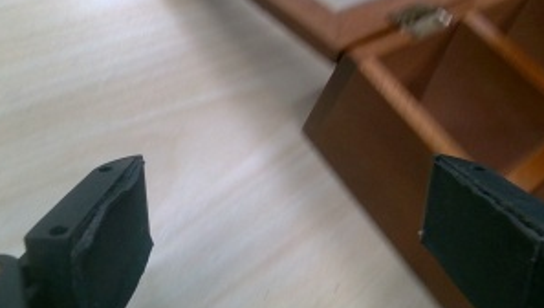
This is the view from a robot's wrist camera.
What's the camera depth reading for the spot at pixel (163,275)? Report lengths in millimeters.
134 millimetres.
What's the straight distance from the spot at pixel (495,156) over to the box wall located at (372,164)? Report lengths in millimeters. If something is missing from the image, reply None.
62 millimetres.
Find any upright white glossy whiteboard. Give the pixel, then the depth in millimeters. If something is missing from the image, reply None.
None
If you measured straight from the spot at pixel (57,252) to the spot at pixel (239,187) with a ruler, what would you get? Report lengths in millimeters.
100 millimetres.
